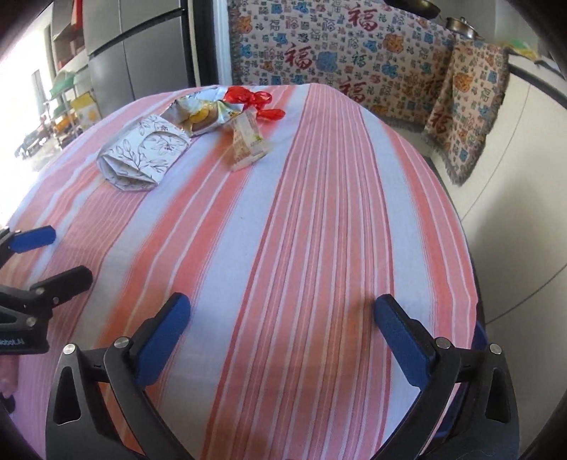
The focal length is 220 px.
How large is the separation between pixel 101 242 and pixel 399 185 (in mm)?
246

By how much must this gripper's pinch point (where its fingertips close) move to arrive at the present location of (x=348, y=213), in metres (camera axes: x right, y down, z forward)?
(0.044, -0.051, 0.015)

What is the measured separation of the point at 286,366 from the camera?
0.290ft

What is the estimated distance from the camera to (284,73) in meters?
0.75

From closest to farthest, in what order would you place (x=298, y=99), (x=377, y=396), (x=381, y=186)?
(x=377, y=396)
(x=381, y=186)
(x=298, y=99)

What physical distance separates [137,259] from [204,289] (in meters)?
0.06

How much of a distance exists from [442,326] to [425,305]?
1.8cm

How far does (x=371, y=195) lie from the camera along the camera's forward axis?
0.16 metres

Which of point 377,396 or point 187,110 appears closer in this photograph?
point 377,396

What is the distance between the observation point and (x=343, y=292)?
4.35 inches

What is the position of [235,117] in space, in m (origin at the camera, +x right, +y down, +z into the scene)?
(-0.048, -0.123, 0.205)

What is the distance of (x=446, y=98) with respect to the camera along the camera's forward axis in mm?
568

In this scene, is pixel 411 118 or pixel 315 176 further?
pixel 411 118

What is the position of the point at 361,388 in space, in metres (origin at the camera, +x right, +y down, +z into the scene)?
(0.037, 0.072, 0.079)

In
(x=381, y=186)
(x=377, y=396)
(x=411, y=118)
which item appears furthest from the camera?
(x=411, y=118)

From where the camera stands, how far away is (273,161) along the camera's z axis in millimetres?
185

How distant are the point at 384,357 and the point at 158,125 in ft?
0.84

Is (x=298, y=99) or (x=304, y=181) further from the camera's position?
(x=298, y=99)

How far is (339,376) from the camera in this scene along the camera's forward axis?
0.08m

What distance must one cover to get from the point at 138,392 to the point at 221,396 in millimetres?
50

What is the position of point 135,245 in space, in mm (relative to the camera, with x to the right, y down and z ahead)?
(-101, 7, 128)

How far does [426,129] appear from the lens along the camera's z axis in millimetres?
715

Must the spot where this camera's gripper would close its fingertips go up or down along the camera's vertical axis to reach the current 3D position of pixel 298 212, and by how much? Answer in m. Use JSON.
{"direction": "up", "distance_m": 0.052}

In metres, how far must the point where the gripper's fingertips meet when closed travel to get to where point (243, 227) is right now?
0.05

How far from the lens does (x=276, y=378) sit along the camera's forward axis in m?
0.09

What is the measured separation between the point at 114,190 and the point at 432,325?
0.887 feet

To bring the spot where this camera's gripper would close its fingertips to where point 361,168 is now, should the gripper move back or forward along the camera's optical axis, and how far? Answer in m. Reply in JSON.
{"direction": "forward", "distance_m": 0.048}
